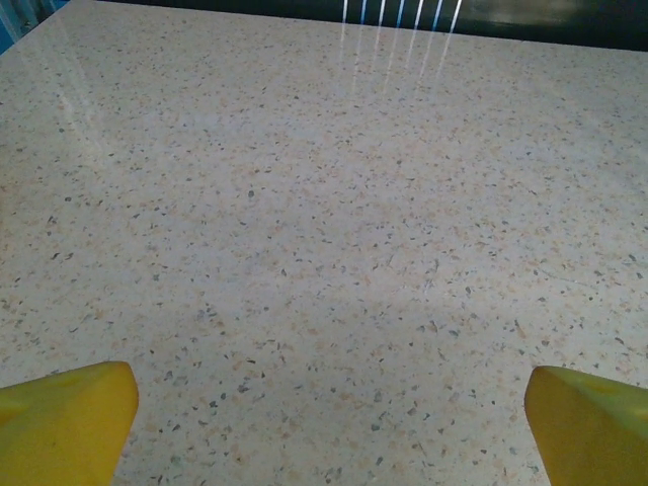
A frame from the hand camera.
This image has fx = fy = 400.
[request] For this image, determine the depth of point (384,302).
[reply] Around 18.5 centimetres.
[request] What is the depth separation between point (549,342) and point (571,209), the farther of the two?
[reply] Around 5.7 centimetres.
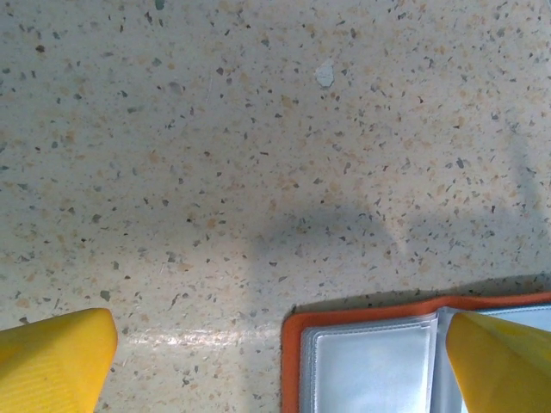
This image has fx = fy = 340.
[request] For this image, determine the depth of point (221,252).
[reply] Around 13.0 centimetres.
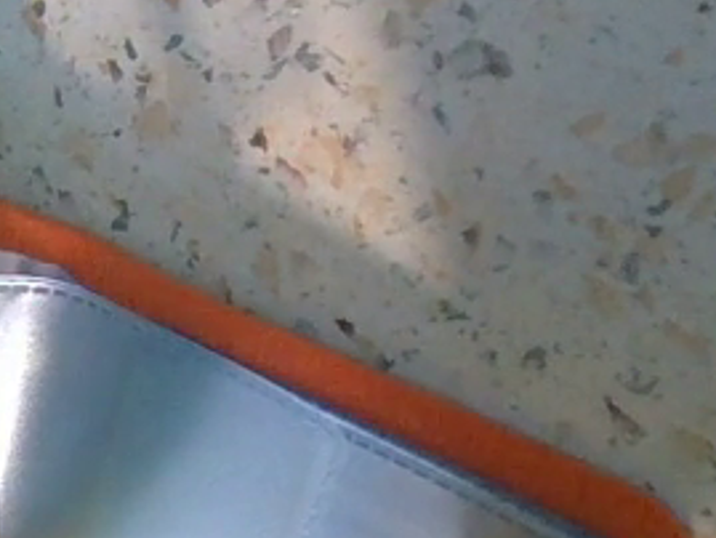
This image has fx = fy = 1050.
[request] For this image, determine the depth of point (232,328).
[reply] Around 10.8 centimetres.
